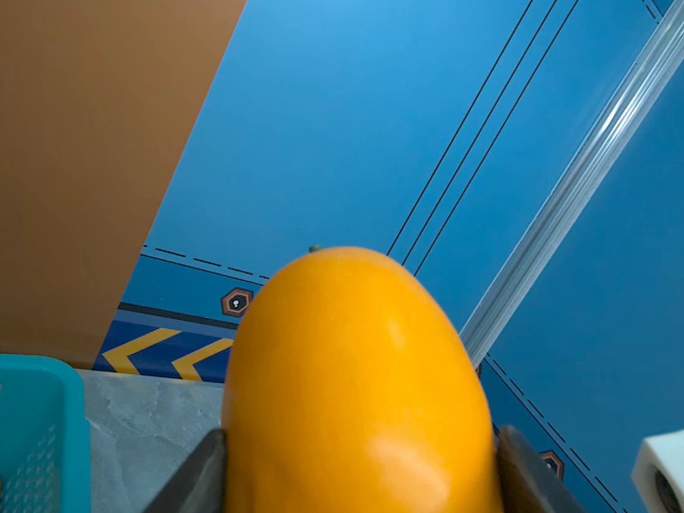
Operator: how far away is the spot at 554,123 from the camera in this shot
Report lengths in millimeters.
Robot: Around 632 mm
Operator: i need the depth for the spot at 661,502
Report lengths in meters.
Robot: Around 0.167 m
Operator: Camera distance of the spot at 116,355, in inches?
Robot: Around 21.7 in
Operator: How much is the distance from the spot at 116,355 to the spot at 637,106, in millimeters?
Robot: Around 837 mm
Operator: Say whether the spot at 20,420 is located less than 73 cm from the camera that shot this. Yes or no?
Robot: Yes
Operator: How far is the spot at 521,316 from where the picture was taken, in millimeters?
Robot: Around 748 mm
